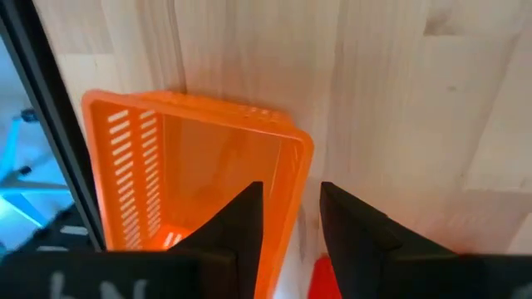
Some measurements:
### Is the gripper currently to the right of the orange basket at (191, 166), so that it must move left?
Yes.

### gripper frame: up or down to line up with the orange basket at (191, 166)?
Down.

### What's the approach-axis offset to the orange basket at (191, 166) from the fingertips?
96 mm.

